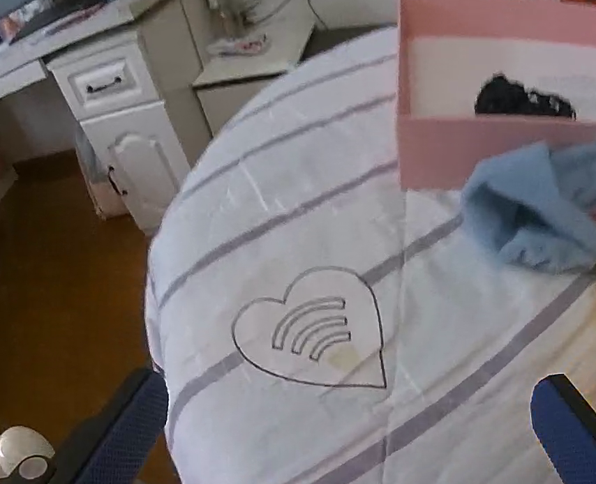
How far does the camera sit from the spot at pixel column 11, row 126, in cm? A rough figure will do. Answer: 208 cm
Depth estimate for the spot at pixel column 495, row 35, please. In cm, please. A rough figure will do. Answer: 47 cm
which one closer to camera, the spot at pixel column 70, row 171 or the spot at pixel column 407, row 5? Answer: the spot at pixel column 407, row 5
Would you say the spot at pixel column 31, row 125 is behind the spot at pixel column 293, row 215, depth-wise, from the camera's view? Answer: yes
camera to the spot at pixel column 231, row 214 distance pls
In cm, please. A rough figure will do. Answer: 29 cm
